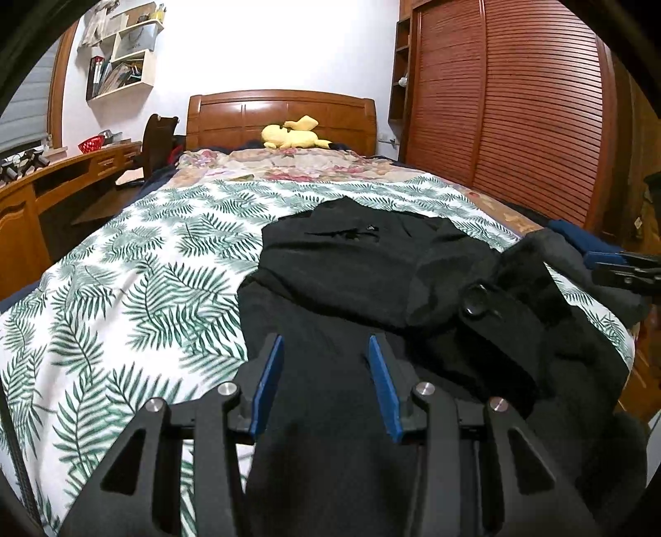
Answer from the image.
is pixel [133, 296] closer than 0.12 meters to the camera no
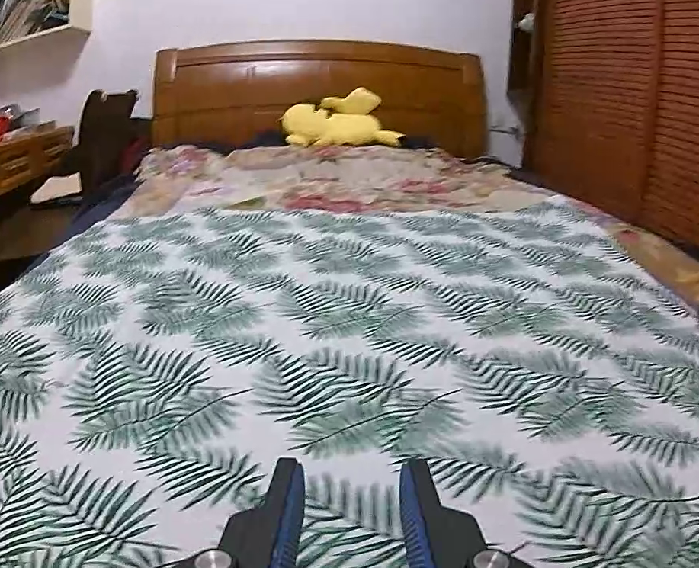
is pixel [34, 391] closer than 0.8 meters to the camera yes
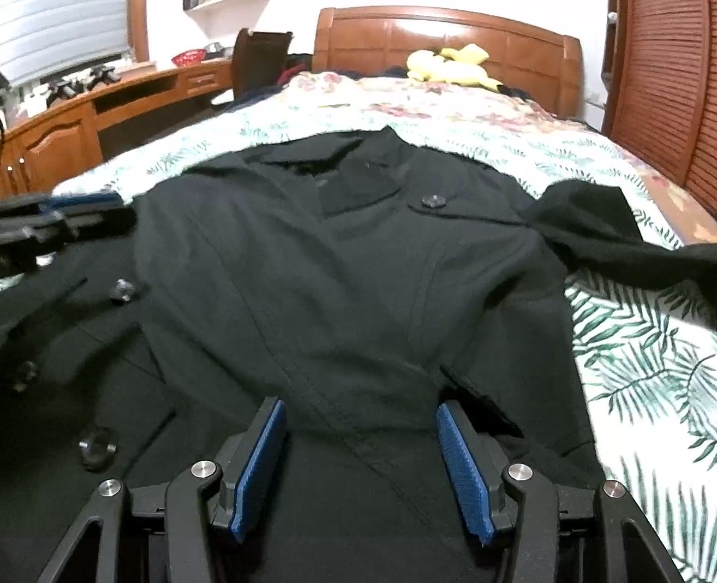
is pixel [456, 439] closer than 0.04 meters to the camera no
